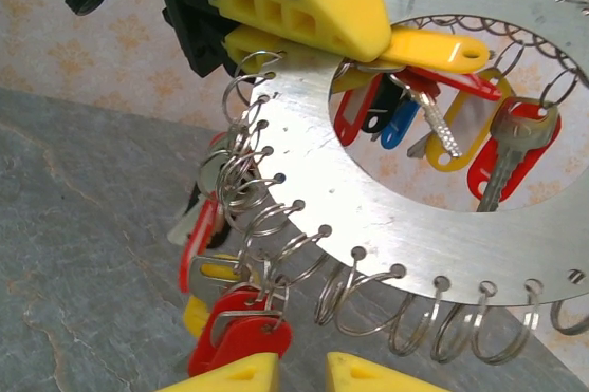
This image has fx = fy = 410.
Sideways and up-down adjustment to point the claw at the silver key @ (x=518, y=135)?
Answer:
81 millimeters to the right, 32 millimeters up
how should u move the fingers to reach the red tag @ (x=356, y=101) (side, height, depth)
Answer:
22 millimeters to the right, 40 millimeters up, 111 millimeters forward
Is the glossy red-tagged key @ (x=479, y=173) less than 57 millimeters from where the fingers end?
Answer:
no
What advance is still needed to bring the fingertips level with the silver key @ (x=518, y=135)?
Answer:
about 85 millimeters
